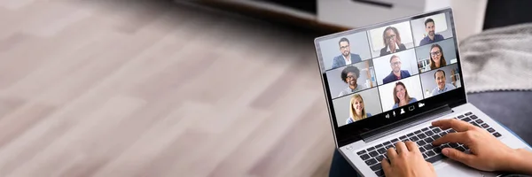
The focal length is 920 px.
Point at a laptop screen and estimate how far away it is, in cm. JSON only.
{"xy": [391, 71], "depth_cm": 197.8}
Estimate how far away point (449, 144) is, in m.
1.933
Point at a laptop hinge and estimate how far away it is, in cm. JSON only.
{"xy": [406, 123], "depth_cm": 200.8}
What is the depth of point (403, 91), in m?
1.996
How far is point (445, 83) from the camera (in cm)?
203.4
